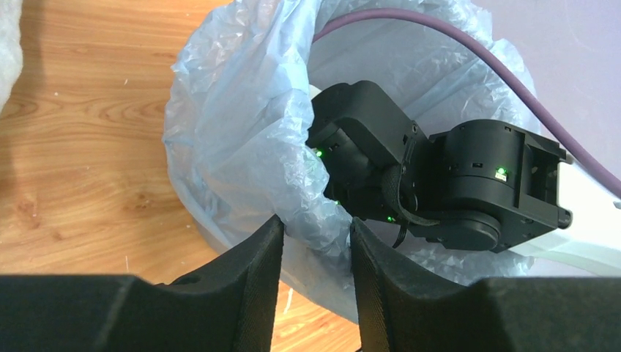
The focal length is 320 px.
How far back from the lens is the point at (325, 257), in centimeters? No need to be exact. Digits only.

14

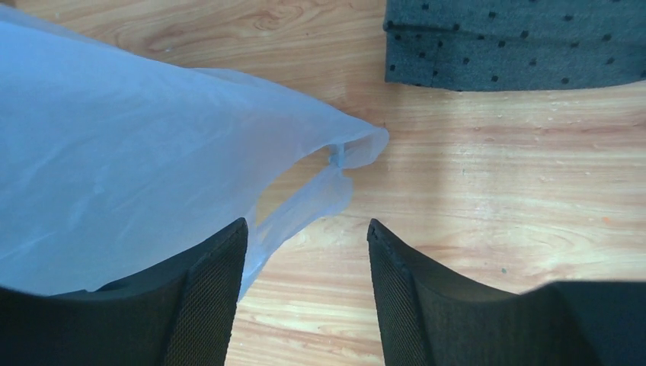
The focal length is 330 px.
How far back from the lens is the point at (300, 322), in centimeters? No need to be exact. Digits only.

32

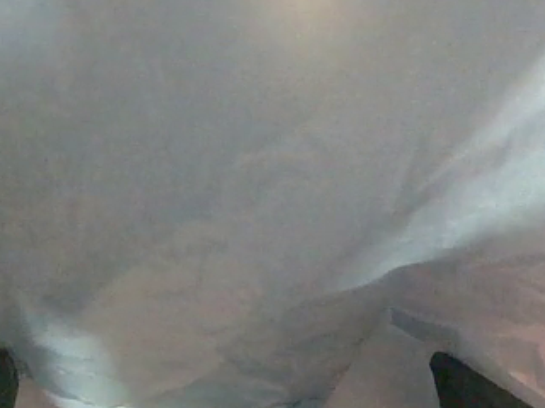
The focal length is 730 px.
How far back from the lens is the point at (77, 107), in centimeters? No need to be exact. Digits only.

11

